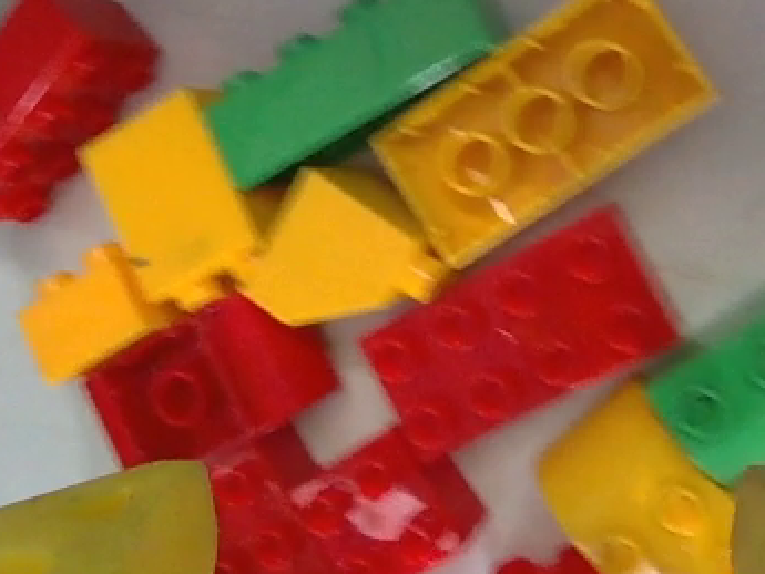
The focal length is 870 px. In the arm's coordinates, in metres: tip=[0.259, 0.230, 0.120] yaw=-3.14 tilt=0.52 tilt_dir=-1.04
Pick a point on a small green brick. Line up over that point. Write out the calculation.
Small green brick: at (752, 384)
Spot straight below the gripper: (589, 352)
Offset right in the image ≈ 0.032 m
Offset up in the image ≈ -0.002 m
Image right, in the arm's axes = (cos(yaw), sin(yaw)) = (cos(-3.14), sin(-3.14)) = (-1.000, -0.002)
Image up, in the arm's axes = (-sin(yaw), cos(yaw)) = (0.002, -1.000)
Move = offset right × image right + offset up × image up = 0.032 × (-1.000, -0.002) + (-0.002) × (0.002, -1.000) = (-0.032, 0.002) m
Target = tip + move = (0.259, 0.230) + (-0.032, 0.002) = (0.227, 0.232) m
Length of the move = √((-0.032)² + 0.002²) = 0.032 m
Already lined up (within 0.02 m)? 0.032 ≥ 0.02, so no
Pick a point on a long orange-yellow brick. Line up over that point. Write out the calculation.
Long orange-yellow brick: at (537, 116)
Spot straight below the gripper: (589, 352)
Offset right in the image ≈ -0.011 m
Offset up in the image ≈ 0.048 m
Image right, in the arm's axes = (cos(yaw), sin(yaw)) = (cos(-3.14), sin(-3.14)) = (-1.000, -0.002)
Image up, in the arm's axes = (-sin(yaw), cos(yaw)) = (0.002, -1.000)
Move = offset right × image right + offset up × image up = -0.011 × (-1.000, -0.002) + 0.048 × (0.002, -1.000) = (0.011, -0.048) m
Target = tip + move = (0.259, 0.230) + (0.011, -0.048) = (0.270, 0.182) m
Length of the move = √(0.011² + (-0.048)²) = 0.049 m
Already lined up (within 0.02 m)? 0.049 ≥ 0.02, so no
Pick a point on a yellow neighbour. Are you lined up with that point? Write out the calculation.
Yellow neighbour: at (657, 528)
Spot straight below the gripper: (589, 352)
Offset right in the image ≈ 0.014 m
Offset up in the image ≈ -0.036 m
Image right, in the arm's axes = (cos(yaw), sin(yaw)) = (cos(-3.14), sin(-3.14)) = (-1.000, -0.002)
Image up, in the arm's axes = (-sin(yaw), cos(yaw)) = (0.002, -1.000)
Move = offset right × image right + offset up × image up = 0.014 × (-1.000, -0.002) + (-0.036) × (0.002, -1.000) = (-0.014, 0.036) m
Target = tip + move = (0.259, 0.230) + (-0.014, 0.036) = (0.245, 0.266) m
Length of the move = √((-0.014)² + 0.036²) = 0.039 m
Lined up (within 0.02 m)? 0.039 ≥ 0.02, so no
